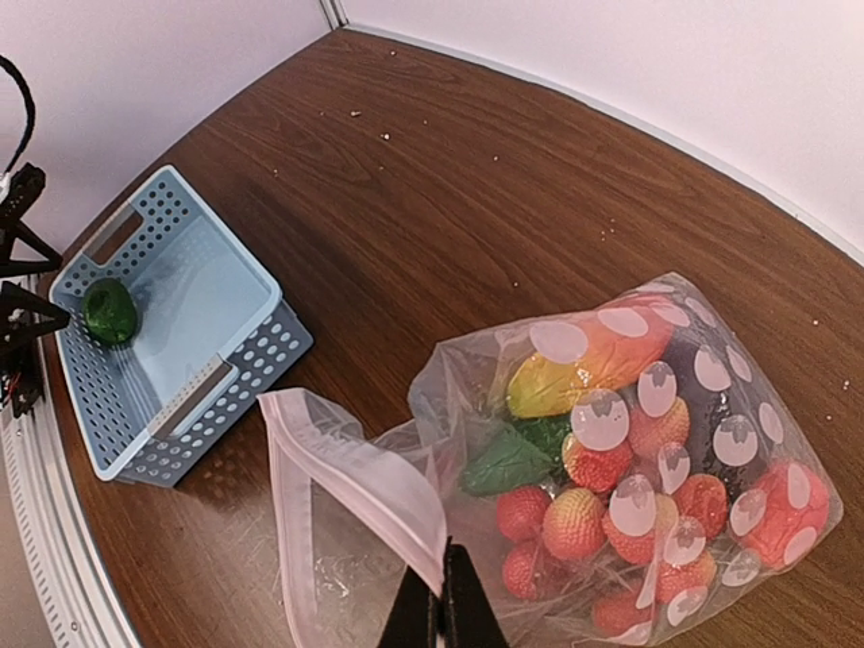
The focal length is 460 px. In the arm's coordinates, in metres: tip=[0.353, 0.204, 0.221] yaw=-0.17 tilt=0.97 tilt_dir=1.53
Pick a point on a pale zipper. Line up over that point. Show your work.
Pale zipper: at (358, 473)
Spot straight below the gripper: (505, 566)
Gap right in the picture ~ -0.017 m
Gap up in the picture ~ 0.020 m
Picture right, in the arm's axes = (cos(yaw), sin(yaw)) = (cos(-0.17), sin(-0.17)) = (0.986, -0.169)
Picture up, in the arm's axes = (-sin(yaw), cos(yaw)) = (0.169, 0.986)
Move = gap right * picture right + gap up * picture up = -0.017 * (0.986, -0.169) + 0.020 * (0.169, 0.986) = (-0.013, 0.023) m
Target = tip + move = (0.353, 0.204) + (-0.013, 0.023) = (0.340, 0.227) m
Distance to move = sqrt((-0.013)**2 + 0.023**2) = 0.026 m
Lined up before the move (within 0.02 m)? 0.026 >= 0.02, so no
